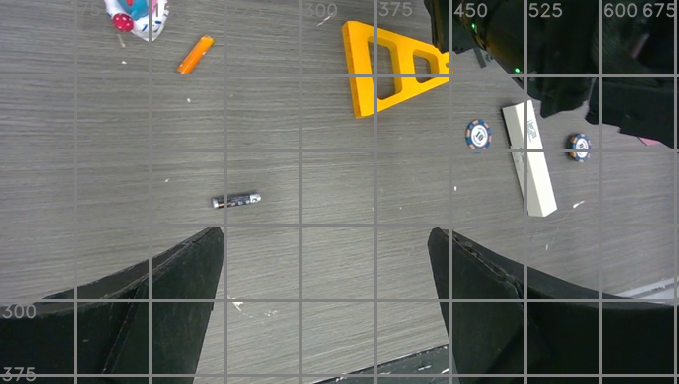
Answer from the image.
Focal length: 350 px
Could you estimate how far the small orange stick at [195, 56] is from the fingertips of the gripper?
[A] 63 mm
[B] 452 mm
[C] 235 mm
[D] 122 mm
[C] 235 mm
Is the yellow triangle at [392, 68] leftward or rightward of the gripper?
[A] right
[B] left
[A] right
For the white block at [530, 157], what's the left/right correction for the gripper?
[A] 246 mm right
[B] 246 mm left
[A] 246 mm right
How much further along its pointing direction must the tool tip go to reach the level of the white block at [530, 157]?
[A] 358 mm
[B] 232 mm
[B] 232 mm
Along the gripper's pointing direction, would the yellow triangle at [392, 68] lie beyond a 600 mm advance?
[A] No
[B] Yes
[A] No
